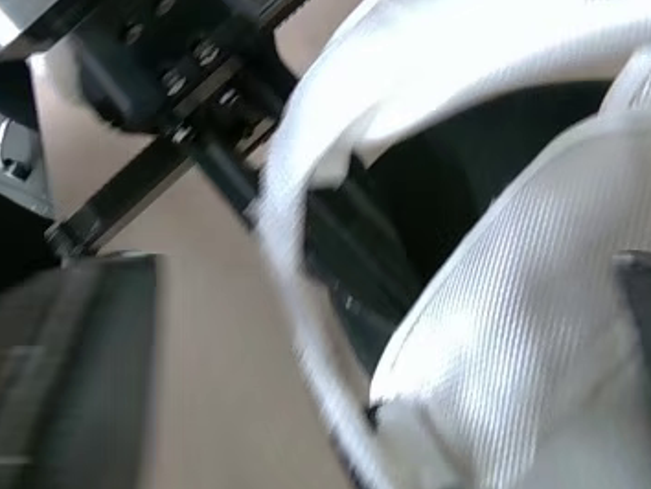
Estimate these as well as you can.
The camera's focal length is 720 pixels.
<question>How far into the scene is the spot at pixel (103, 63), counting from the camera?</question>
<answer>159 mm</answer>
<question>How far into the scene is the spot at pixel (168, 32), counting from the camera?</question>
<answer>160 mm</answer>
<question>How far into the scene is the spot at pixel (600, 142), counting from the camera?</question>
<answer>127 mm</answer>
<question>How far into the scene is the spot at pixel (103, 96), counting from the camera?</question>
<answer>167 mm</answer>
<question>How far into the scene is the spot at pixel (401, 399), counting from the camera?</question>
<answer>117 mm</answer>
